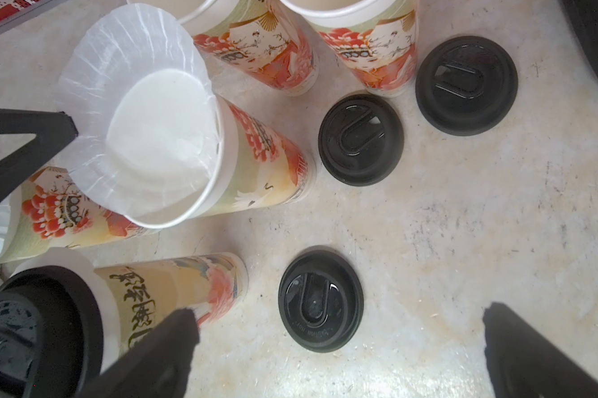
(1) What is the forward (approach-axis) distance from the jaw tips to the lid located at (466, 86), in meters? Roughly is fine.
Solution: 0.21 meters in the pointing direction.
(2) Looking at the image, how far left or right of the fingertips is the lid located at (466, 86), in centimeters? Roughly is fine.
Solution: Around 12 centimeters to the right.
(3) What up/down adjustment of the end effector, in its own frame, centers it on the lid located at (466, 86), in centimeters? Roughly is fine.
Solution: It's 2 centimeters up in the gripper's frame.
